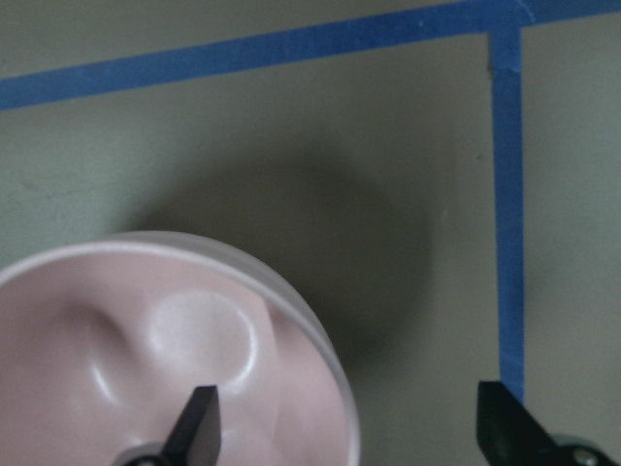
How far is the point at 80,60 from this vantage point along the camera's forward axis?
0.481 ft

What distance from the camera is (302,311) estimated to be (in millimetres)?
147

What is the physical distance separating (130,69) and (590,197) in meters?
0.162

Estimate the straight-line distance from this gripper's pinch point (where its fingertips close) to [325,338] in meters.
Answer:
0.022

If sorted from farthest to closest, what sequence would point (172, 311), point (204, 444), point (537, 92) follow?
point (172, 311) → point (537, 92) → point (204, 444)

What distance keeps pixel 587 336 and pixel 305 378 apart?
111 millimetres

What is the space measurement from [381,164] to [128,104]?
8.8 centimetres

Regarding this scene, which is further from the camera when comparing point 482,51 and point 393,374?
point 393,374

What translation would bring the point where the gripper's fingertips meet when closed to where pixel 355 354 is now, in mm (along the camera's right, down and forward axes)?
(5, -10, 17)

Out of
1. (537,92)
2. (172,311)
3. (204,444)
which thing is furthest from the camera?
(172,311)

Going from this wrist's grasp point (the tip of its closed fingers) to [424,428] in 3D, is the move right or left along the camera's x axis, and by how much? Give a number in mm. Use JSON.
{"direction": "right", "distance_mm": 35}

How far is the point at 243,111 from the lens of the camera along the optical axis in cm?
15.1

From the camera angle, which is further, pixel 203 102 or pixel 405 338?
pixel 405 338

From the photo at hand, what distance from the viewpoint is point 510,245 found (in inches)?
6.42

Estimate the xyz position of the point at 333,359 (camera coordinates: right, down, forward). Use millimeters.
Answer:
(6, 35, 128)

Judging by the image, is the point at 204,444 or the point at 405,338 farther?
the point at 405,338

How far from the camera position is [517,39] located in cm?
14.2

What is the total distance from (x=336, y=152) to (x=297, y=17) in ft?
0.145

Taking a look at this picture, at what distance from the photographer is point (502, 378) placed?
0.590 feet

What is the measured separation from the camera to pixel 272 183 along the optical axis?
15.8cm

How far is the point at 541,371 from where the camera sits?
0.179 metres

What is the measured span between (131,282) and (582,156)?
0.536ft

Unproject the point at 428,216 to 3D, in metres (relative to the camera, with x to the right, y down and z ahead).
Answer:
(0.042, -0.006, 0.160)

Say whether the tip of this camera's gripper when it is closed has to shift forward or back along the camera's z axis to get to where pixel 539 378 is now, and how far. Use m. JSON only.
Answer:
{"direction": "forward", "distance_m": 0.019}

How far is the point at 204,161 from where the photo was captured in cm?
15.6

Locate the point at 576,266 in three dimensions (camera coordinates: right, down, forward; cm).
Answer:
(9.7, 1.2, 16.5)

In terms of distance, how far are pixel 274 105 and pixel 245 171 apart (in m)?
0.024
